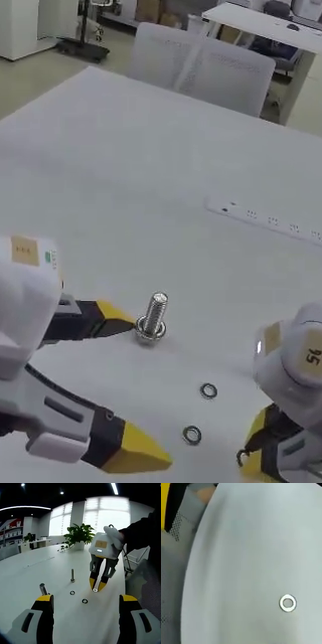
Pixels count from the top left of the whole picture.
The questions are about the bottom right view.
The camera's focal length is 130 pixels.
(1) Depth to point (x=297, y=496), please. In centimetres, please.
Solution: 21.4 centimetres
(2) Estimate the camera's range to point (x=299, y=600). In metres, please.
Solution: 0.133 metres
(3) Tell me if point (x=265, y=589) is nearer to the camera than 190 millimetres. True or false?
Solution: true
